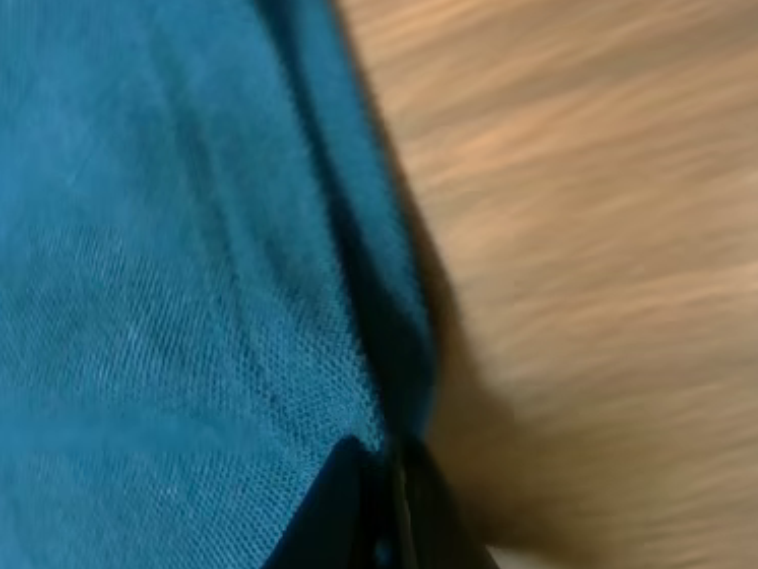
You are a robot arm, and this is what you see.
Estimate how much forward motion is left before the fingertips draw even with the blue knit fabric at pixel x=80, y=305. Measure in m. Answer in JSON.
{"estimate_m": 0.030}

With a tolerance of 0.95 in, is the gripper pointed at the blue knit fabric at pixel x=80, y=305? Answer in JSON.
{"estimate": false}

